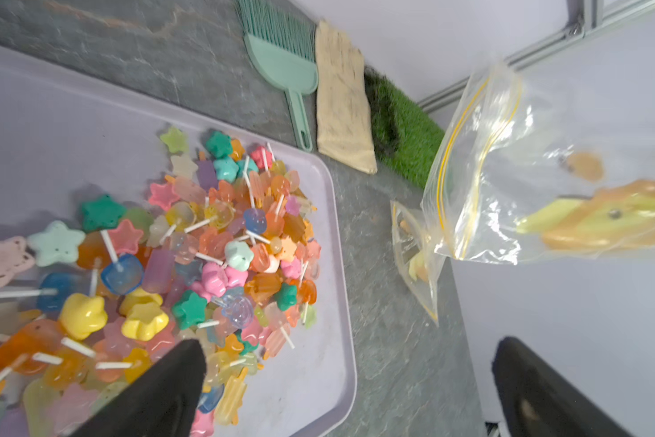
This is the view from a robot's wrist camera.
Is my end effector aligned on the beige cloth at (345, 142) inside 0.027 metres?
No.
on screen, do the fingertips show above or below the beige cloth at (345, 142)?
In the photo, the fingertips are below the beige cloth at (345, 142).
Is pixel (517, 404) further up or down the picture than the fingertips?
Pixel (517, 404) is further down in the picture.
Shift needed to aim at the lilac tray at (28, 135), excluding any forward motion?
The gripper is lined up with the lilac tray once it moves 0.189 metres left and 0.032 metres up.
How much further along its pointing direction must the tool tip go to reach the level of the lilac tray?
In the gripper's forward direction, the gap from the tips to the lilac tray measures 0.112 metres.
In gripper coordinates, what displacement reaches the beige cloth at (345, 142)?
The fingertips will meet the beige cloth at (345, 142) after a gripper-frame move of 0.007 metres right, 0.061 metres down and 0.368 metres forward.
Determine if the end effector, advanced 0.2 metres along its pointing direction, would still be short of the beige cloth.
Yes.
